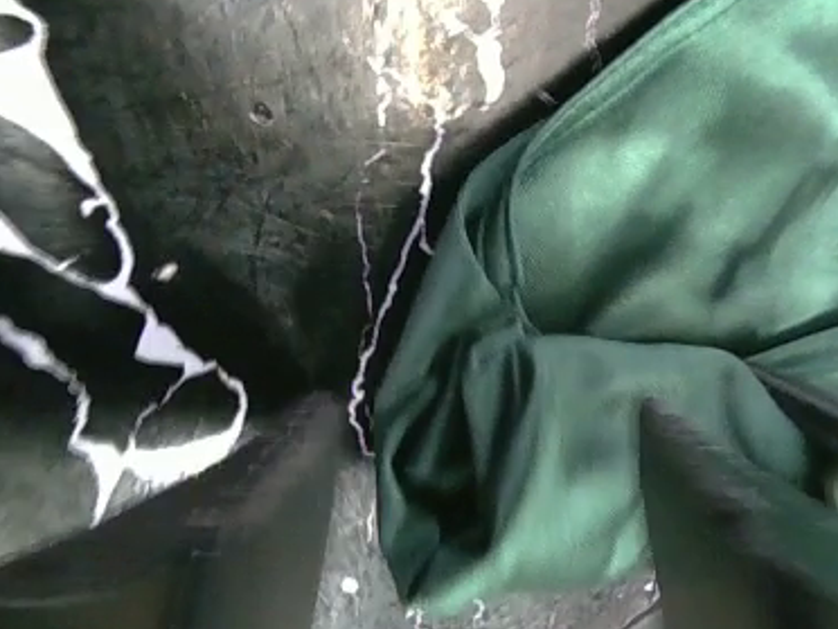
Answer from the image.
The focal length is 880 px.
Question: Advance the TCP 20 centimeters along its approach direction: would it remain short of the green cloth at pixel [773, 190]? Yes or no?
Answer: No

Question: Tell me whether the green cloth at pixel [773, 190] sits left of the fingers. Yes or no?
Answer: No

